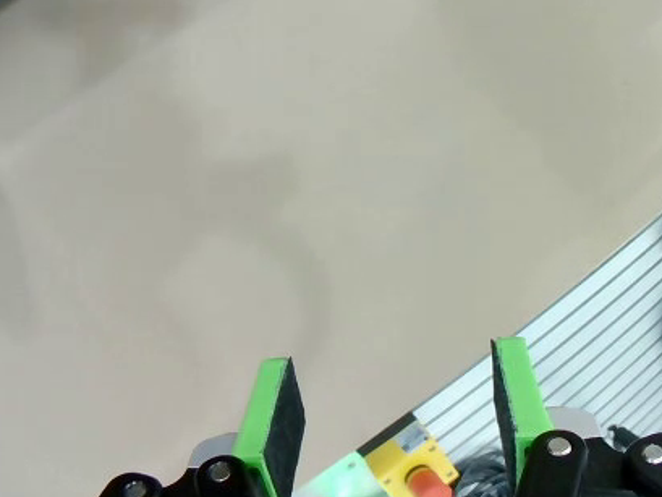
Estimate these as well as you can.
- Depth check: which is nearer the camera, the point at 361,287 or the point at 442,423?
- the point at 361,287
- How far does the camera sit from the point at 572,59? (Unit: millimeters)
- 402mm
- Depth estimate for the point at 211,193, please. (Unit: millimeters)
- 352mm
